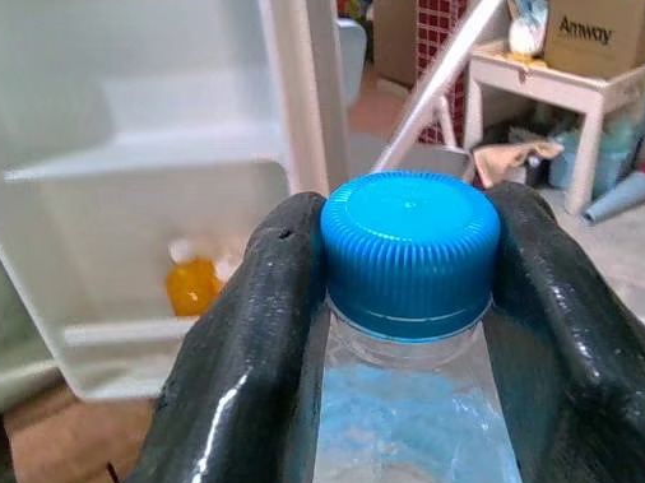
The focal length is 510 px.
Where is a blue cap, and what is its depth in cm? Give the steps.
Pixel: (409, 237)
Edge pixels: (326, 256), (495, 256)
Apparent span = 495 - 326 = 169 px
Real span ≈ 2.7 cm
Distance from the camera = focal length · real span / apparent span = 510 · 2.7 / 169 = 8.1 cm
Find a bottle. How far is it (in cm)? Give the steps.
Pixel: (190, 286)
Edge pixels: (191, 242), (191, 315)
Apparent span = 315 - 242 = 73 px
Real span ≈ 9.8 cm
Distance from the camera = focal length · real span / apparent span = 510 · 9.8 / 73 = 68.5 cm
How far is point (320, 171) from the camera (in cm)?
57.2
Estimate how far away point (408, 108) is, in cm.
65.7
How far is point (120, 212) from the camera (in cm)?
65.1
